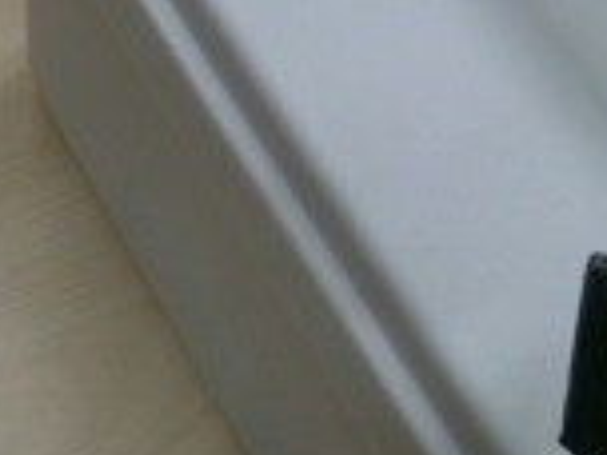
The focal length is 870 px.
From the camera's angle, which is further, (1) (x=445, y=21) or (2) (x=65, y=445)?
(2) (x=65, y=445)

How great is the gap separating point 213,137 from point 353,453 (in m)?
0.081

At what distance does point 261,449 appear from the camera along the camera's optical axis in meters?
0.252

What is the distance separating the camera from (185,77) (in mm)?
159

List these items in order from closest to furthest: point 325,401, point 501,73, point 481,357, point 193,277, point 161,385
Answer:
point 481,357
point 501,73
point 325,401
point 193,277
point 161,385

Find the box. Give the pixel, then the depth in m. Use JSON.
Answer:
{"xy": [445, 133], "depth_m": 0.165}

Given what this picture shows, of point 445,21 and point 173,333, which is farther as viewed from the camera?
point 173,333

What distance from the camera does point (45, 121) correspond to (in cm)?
28.7

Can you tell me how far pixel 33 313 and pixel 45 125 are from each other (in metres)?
0.067

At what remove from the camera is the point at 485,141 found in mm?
167

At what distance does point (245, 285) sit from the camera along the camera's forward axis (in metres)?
0.206

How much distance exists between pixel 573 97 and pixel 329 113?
52mm

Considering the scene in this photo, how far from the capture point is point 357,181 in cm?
15.4

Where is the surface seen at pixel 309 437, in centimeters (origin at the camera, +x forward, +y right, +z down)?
(21.5, 0.1, 5.2)

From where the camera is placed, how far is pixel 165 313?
0.272 meters

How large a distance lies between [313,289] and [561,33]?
0.075 meters

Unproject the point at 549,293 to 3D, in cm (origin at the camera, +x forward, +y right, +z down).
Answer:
(16.0, 4.2, 1.2)

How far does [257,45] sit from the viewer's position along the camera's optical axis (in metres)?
0.157
